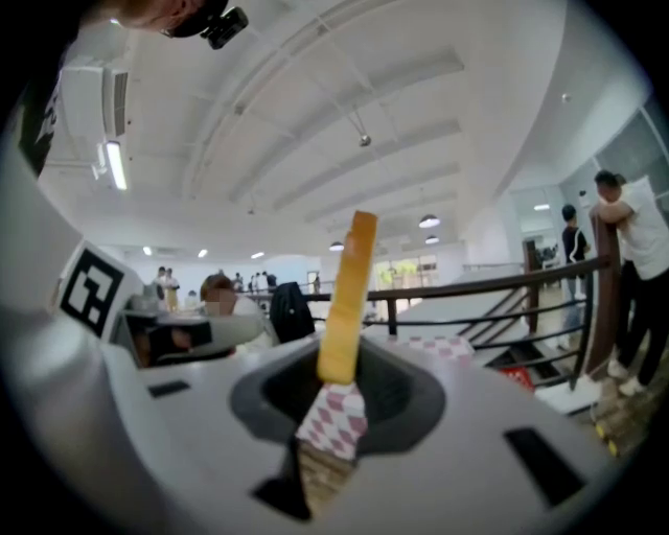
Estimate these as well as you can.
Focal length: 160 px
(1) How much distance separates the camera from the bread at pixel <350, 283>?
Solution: 10.0cm
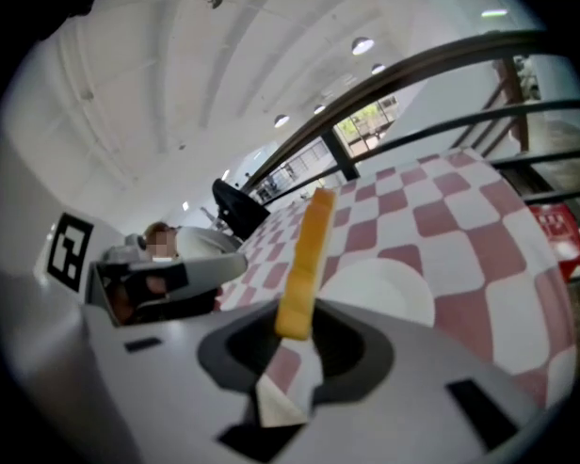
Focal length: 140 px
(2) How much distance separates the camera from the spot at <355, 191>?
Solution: 40.9cm
